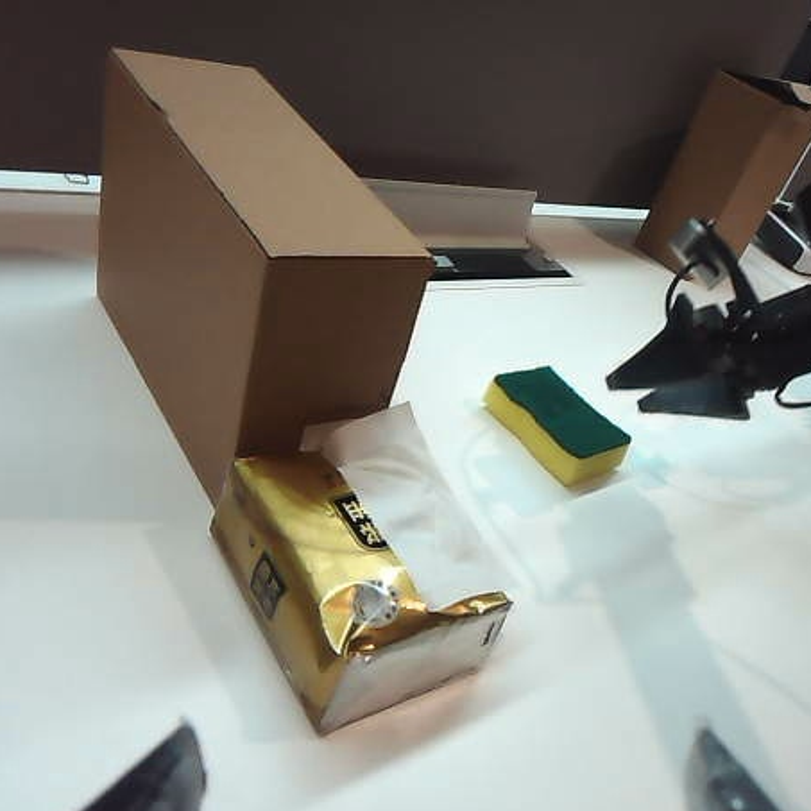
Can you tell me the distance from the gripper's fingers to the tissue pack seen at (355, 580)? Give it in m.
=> 0.295m
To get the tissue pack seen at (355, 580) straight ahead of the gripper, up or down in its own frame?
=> down
